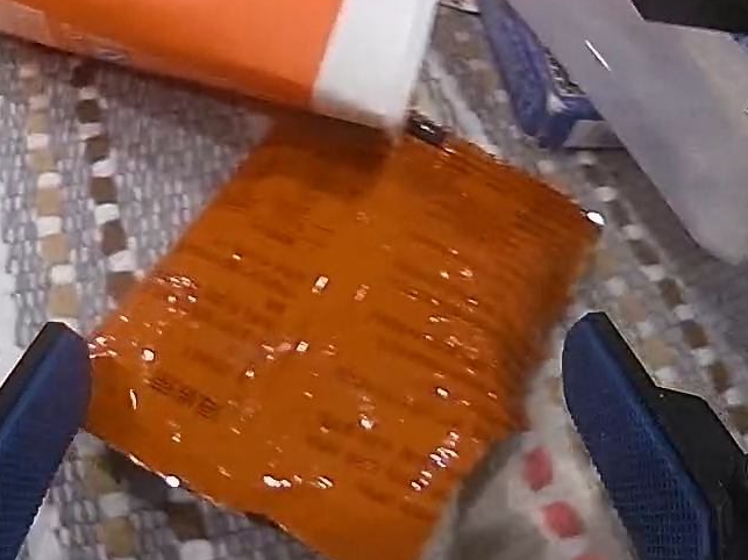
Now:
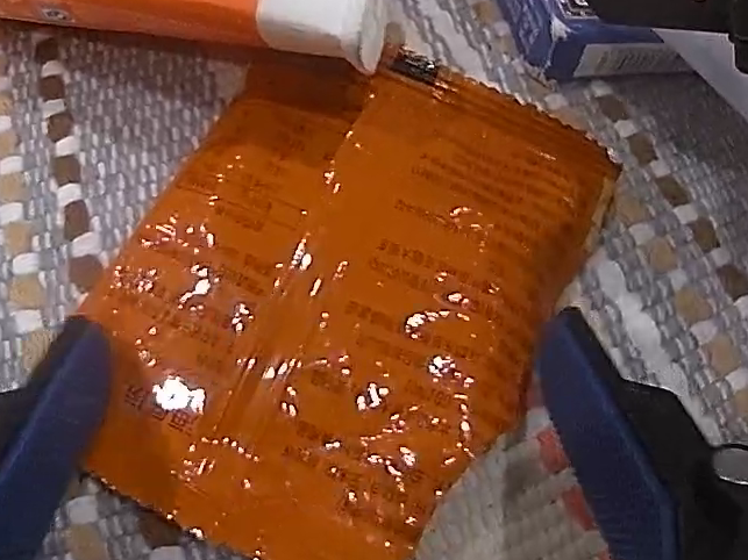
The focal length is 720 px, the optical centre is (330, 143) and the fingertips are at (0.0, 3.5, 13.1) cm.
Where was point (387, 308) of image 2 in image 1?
[400, 325]
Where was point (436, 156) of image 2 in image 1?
[450, 209]
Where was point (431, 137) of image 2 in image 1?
[439, 187]
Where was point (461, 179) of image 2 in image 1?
[464, 224]
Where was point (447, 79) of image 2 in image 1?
[453, 142]
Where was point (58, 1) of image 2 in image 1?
[118, 45]
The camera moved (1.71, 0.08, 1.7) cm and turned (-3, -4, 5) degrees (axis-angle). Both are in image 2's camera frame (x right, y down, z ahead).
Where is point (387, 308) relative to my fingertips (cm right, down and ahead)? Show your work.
Same point in image 1: (400, 325)
Lens distortion: small
Corrected for the turn = (400, 325) rotated by (3, 4, -5) degrees = (464, 278)
Disparity in x = 464 - 387 = 77 px
Pixels from centre = 464 - 330 = 134 px
Depth = (focal length · move right - pixels from centre · move ahead) / disparity = (720 · 1.71 - 134 · 1.7) / 77 = (1231.2 - 227.8) / 77 = 1003.4 / 77 = 13.0 cm
Right of the camera = (x - centre x) · depth / focal length = (387 - 330) · 13.0 / 720 = 1.0 cm
Down from the camera = (y - centre y) · depth / focal length = (308 - 143) · 13.0 / 720 = 3.0 cm
Offset = (right, down, depth) - fingertips = (1.0, 3.0, 13.0) - (0.0, 3.5, 13.1) = (1.0, -0.5, -0.1) cm
Between the fingers? yes
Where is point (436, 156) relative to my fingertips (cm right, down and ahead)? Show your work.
Same point in image 1: (450, 209)
Lens distortion: small
Corrected for the turn = (450, 209) rotated by (3, 4, -5) degrees = (506, 159)
Disparity in x = 506 - 436 = 70 px
Pixels from centre = 506 - 330 = 176 px
Depth = (focal length · move right - pixels from centre · move ahead) / disparity = (720 · 1.71 - 176 · 1.7) / 70 = (1231.2 - 299.2) / 70 = 932 / 70 = 13.3 cm
Right of the camera = (x - centre x) · depth / focal length = (436 - 330) · 13.3 / 720 = 2.0 cm
Down from the camera = (y - centre y) · depth / focal length = (156 - 143) · 13.3 / 720 = 0.2 cm
Offset = (right, down, depth) - fingertips = (2.0, 0.2, 13.3) - (0.0, 3.5, 13.1) = (2.0, -3.3, 0.2) cm
Between the fingers? no
